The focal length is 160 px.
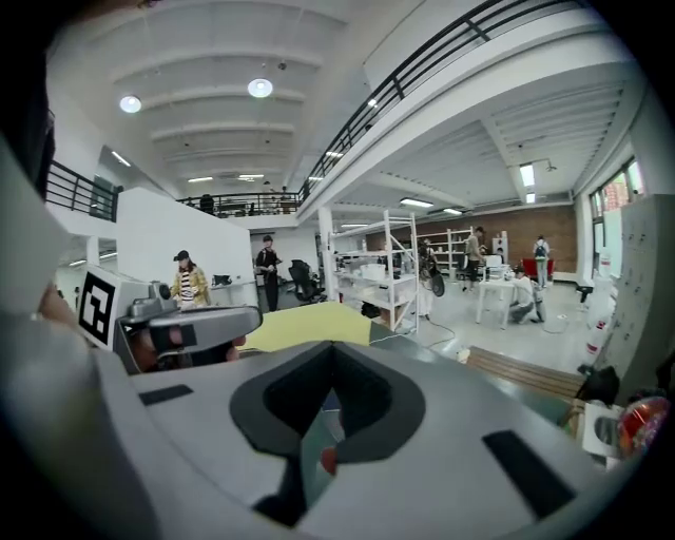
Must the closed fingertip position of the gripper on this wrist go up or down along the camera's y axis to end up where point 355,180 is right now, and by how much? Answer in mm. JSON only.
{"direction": "up", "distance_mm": 1432}

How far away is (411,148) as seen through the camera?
1528 mm

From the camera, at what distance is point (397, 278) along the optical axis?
2257 millimetres

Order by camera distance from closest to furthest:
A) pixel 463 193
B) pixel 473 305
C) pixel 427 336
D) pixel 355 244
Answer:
1. pixel 427 336
2. pixel 473 305
3. pixel 463 193
4. pixel 355 244

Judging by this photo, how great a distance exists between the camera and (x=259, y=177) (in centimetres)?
740.2

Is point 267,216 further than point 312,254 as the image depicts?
No

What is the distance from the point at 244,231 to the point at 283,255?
3125mm

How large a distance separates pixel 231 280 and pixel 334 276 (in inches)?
99.55

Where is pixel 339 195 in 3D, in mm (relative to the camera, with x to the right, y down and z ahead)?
(85, -1405, 3150)

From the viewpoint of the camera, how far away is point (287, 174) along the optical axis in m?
7.00

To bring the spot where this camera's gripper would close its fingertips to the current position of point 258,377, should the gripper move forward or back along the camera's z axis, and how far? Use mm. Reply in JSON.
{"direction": "back", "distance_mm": 49}

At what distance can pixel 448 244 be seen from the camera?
5.46m

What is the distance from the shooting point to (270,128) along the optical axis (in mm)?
4612

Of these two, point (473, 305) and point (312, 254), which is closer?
point (473, 305)

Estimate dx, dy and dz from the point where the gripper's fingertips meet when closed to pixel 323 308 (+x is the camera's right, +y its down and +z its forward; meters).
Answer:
(-0.102, 0.365, 1.332)

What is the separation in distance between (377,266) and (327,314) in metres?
1.37

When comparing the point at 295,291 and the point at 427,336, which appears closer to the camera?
the point at 427,336

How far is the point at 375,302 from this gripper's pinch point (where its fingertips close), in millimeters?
2542

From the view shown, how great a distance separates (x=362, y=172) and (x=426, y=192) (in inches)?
84.56

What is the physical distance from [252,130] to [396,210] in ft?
20.63

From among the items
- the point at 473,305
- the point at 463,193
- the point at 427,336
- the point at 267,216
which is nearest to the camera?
the point at 427,336

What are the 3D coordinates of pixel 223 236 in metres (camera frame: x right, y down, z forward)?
(-2.810, -0.668, 3.497)

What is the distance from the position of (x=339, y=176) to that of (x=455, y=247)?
5.48m

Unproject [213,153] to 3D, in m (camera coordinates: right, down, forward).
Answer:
(-5.129, -4.652, 4.940)

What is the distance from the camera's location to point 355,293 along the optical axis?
122.95 inches

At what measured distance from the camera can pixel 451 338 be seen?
80.59 inches

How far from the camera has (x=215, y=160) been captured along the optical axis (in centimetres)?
561.8
